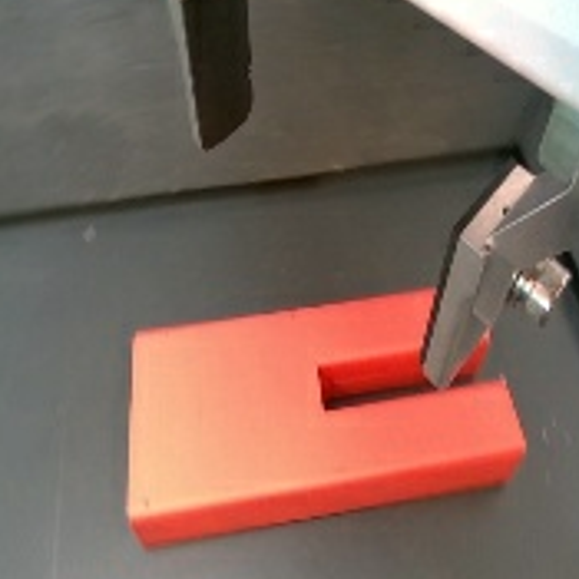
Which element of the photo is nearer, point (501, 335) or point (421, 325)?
point (421, 325)

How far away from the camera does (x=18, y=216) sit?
28.1 centimetres

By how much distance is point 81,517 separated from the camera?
0.680 ft

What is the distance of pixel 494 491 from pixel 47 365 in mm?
204

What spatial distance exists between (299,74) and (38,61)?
135mm

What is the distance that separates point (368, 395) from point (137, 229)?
142 millimetres

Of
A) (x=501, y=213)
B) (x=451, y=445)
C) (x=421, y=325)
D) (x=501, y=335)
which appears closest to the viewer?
(x=501, y=213)

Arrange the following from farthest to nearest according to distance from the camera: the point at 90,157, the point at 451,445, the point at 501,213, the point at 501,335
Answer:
the point at 90,157 > the point at 501,335 > the point at 451,445 > the point at 501,213

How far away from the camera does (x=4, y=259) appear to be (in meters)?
0.273

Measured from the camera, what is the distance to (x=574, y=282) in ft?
0.852

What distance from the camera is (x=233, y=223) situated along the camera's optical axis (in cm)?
28.4

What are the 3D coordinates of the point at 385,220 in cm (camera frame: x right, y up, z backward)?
(5.3, 2.8, -28.4)

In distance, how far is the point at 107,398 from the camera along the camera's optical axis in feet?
0.765

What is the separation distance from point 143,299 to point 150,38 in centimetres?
10.2

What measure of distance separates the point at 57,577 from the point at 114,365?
0.240 feet

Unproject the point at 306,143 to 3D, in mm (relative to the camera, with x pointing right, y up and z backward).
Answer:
(9, 60, -287)

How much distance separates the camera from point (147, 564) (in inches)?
7.80

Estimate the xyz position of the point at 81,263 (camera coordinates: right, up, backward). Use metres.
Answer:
(-0.109, 0.010, -0.272)

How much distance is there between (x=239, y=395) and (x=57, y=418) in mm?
87

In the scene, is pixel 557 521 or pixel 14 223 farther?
pixel 14 223

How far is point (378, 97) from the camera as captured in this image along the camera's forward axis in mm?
287

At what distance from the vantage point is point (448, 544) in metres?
0.200

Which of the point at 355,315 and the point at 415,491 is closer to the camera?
the point at 415,491
